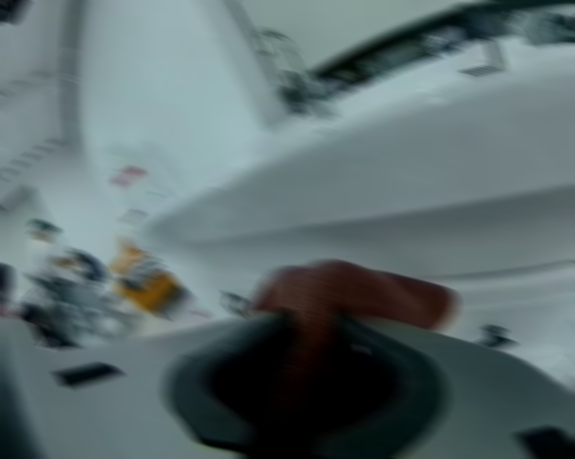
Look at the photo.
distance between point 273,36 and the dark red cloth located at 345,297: 20.3 inches
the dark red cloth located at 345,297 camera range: 4.0 inches
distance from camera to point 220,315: 23.1 inches
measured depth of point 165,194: 50.5 inches
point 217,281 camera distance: 14.9 inches
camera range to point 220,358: 2.5 inches
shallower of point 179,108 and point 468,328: Point 468,328
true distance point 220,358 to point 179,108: 42.1 inches
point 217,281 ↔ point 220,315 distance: 10.7 inches
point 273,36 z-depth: 13.1 inches
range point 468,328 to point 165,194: 61.3 inches
